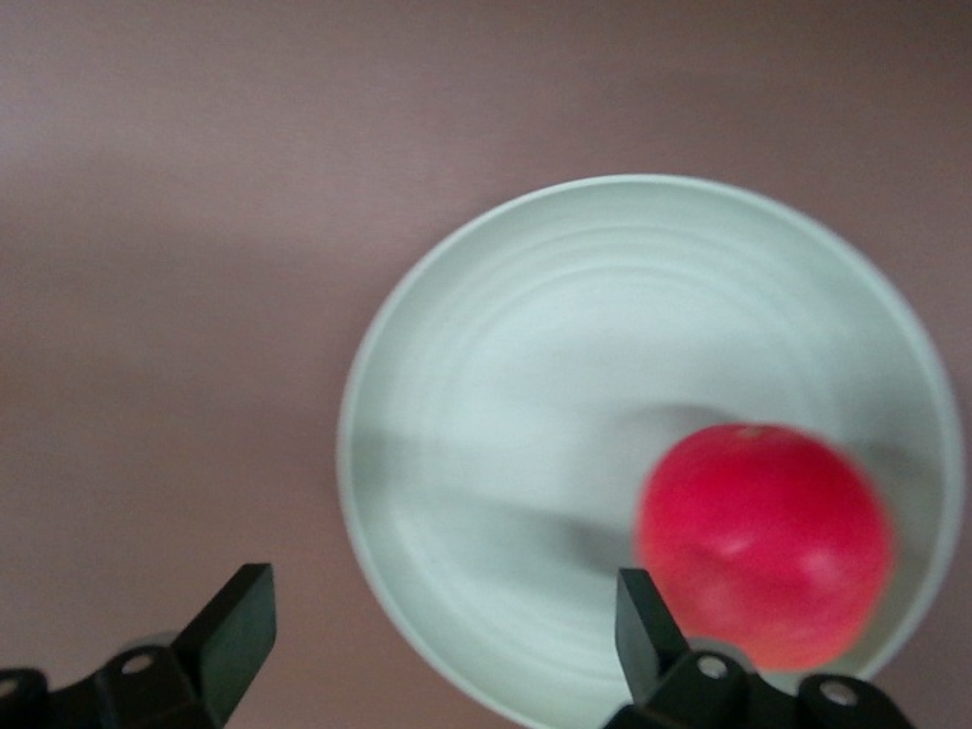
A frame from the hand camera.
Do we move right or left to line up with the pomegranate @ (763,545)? right
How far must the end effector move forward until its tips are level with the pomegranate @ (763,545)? 0.3 in
